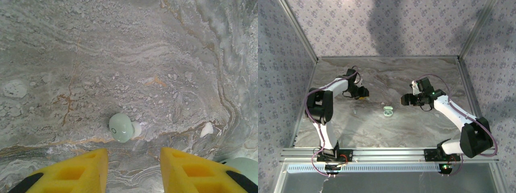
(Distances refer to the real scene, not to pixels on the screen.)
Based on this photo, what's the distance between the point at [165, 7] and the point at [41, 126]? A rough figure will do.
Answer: approx 11 centimetres
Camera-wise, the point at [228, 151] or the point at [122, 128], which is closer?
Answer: That would be the point at [122, 128].
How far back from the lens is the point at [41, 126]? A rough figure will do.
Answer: It's 10 centimetres away.
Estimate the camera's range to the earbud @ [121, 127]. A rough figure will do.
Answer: Somewhere near 11 centimetres.
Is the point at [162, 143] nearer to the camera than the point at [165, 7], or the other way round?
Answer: The point at [165, 7], it seems.
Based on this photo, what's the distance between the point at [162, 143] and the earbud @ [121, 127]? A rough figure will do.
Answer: I get 6 centimetres.
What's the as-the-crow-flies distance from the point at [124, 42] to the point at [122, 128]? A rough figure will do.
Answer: Approximately 6 centimetres.
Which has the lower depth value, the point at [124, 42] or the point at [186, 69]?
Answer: It looks like the point at [124, 42] is nearer.
